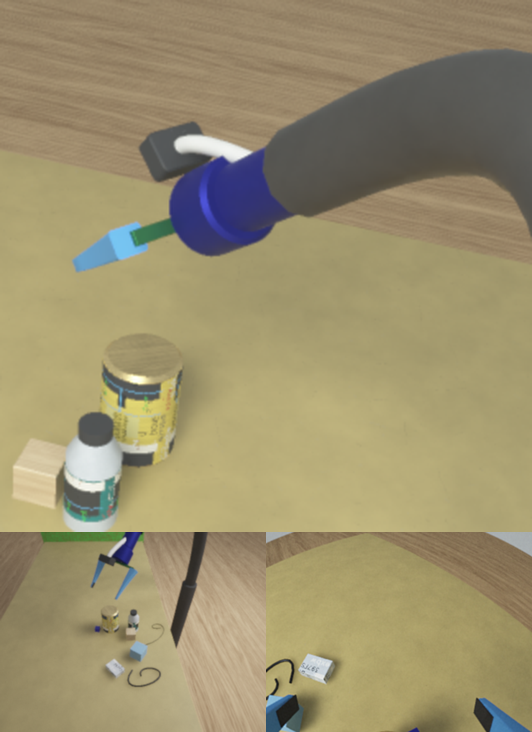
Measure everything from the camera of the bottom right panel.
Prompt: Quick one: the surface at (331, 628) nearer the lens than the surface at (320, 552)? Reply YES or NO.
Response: YES.

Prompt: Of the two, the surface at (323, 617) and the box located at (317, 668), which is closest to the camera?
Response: box located at (317, 668)

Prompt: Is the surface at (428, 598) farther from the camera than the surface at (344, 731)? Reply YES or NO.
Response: YES.

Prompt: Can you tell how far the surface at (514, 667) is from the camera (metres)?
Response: 0.367

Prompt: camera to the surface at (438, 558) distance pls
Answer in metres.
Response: 2.221

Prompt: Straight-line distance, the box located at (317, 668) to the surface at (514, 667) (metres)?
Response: 0.436

